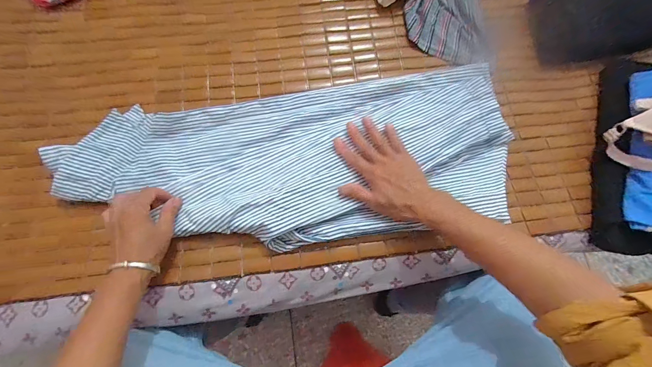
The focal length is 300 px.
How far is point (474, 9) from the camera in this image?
542mm

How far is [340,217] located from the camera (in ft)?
1.379

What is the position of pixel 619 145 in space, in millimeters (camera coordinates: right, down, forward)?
(450, -58, 461)

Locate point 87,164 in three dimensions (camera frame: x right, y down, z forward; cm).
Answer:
(-33.9, -2.7, 42.8)

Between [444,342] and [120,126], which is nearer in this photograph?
[444,342]

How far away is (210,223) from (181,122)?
0.167m

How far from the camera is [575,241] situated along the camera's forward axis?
0.442m

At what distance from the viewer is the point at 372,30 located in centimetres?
54.2

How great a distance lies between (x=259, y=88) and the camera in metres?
0.506

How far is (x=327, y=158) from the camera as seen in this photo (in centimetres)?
44.5

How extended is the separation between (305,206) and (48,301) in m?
0.347

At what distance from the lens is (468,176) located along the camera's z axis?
44.9cm

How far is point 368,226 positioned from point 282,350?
1.927ft

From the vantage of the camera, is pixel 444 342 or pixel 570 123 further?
pixel 570 123

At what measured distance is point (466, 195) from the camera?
44.2cm

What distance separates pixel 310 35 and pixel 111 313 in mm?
499

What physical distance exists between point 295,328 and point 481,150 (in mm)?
670

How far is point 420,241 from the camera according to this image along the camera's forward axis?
0.419 meters

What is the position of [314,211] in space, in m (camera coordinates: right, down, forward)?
(-0.016, 0.040, 0.420)

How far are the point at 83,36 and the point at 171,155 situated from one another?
294mm
